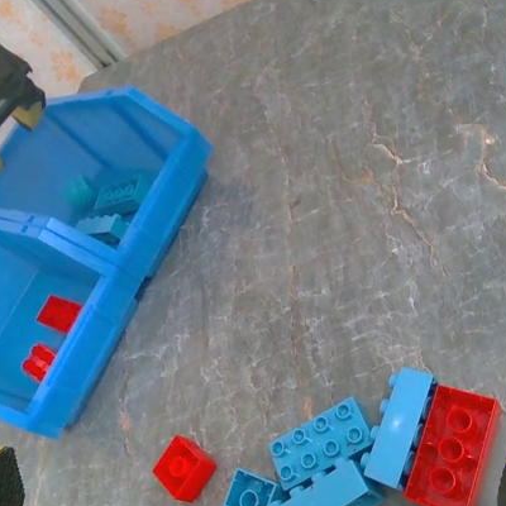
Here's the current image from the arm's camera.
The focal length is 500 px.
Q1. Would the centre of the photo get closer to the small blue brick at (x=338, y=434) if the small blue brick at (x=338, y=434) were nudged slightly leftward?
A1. yes

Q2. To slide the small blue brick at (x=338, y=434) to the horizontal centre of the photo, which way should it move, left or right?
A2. left

